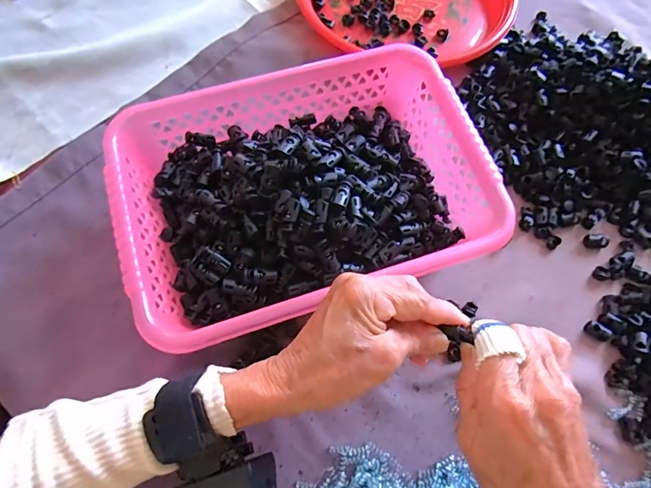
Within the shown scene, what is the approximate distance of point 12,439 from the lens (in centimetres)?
24.2

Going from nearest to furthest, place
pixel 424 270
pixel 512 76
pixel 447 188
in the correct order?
pixel 424 270
pixel 447 188
pixel 512 76

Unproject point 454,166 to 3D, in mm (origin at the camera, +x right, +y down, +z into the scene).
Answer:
(119, -72, 383)

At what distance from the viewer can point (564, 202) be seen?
1.365 feet

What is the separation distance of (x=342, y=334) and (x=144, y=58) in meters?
0.41

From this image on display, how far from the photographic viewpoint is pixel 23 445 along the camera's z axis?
238 millimetres

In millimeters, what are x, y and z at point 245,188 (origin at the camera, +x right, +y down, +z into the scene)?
(-66, -45, 339)

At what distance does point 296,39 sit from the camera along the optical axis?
480 millimetres

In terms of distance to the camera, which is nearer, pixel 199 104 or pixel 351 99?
pixel 199 104

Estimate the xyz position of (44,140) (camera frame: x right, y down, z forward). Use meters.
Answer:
(-0.294, -0.108, 0.433)

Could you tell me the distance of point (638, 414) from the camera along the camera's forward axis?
0.35 m

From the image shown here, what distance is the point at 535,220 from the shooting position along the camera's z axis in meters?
0.41

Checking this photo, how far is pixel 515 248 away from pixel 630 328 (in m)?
0.12

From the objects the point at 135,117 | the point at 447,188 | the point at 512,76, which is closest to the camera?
the point at 135,117

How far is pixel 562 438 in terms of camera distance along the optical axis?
211 mm

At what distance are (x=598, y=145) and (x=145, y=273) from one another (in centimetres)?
44.2

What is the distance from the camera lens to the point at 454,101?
14.69 inches

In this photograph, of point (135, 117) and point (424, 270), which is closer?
point (424, 270)

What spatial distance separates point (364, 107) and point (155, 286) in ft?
0.89

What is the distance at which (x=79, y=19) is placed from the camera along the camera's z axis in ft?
1.61

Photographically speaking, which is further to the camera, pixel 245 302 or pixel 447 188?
pixel 447 188

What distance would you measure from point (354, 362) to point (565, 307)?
0.27 metres

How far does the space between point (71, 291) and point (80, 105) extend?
0.680 ft
